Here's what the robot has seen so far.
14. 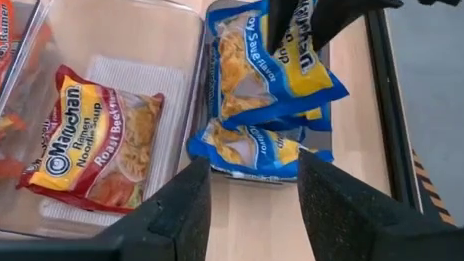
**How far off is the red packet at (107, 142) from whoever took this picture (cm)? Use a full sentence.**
The red packet at (107, 142) has a depth from the camera of 31.8 centimeters.

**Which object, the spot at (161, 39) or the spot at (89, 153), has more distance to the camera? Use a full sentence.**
When the spot at (161, 39) and the spot at (89, 153) are compared by camera distance, the farther is the spot at (161, 39).

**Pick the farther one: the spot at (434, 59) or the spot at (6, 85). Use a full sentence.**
Comparing how far the spot at (434, 59) and the spot at (6, 85) are from the camera, the farther is the spot at (434, 59).

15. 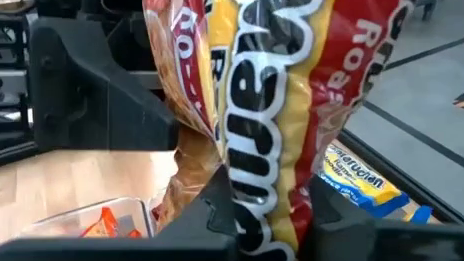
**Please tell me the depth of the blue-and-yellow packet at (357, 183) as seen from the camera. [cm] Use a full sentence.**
The camera sees the blue-and-yellow packet at (357, 183) at a depth of 40.8 centimeters.

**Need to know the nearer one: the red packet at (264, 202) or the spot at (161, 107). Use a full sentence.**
Looking at the red packet at (264, 202) and the spot at (161, 107), what sits nearer the lens is the red packet at (264, 202).

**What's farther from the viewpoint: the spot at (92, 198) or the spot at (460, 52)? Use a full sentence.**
Of the spot at (92, 198) and the spot at (460, 52), the one sitting further away is the spot at (460, 52).

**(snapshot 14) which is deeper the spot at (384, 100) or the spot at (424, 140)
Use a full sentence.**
Between the spot at (384, 100) and the spot at (424, 140), the object deeper in the scene is the spot at (424, 140).

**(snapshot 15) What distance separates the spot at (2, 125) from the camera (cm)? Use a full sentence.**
Relative to the camera, the spot at (2, 125) sits at a depth of 15.1 centimeters.

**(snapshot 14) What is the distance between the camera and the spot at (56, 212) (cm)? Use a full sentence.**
The z-distance from the camera to the spot at (56, 212) is 33.7 centimeters.

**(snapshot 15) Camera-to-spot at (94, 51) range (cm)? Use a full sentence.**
The distance between the lens and the spot at (94, 51) is 13.5 centimeters.

